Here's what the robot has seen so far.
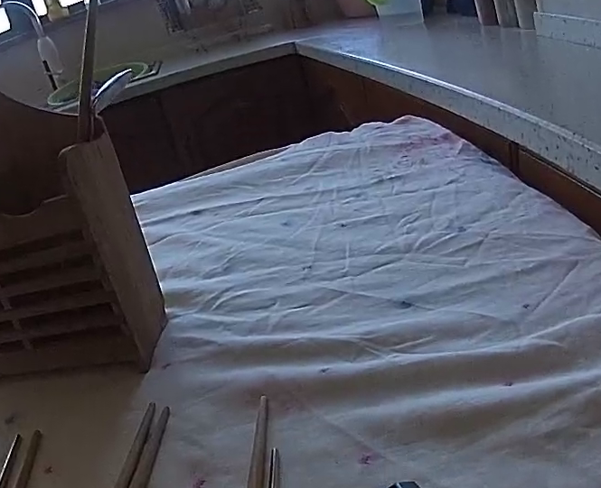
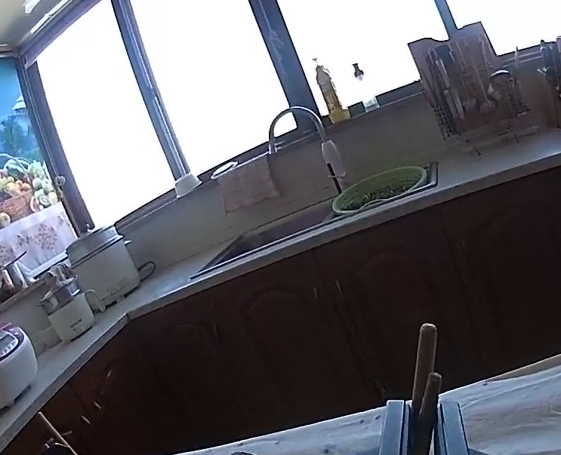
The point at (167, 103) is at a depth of 2113 mm.
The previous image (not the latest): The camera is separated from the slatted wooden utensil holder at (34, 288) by 291 mm.
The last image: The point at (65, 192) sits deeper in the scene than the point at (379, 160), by 684 mm.
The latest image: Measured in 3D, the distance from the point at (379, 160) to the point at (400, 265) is 566 mm.
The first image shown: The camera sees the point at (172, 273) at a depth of 421 mm.
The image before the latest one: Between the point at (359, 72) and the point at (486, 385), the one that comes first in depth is the point at (486, 385).
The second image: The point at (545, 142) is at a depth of 1159 mm.
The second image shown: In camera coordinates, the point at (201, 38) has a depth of 1984 mm.
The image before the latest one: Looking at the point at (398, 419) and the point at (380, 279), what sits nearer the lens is the point at (398, 419).
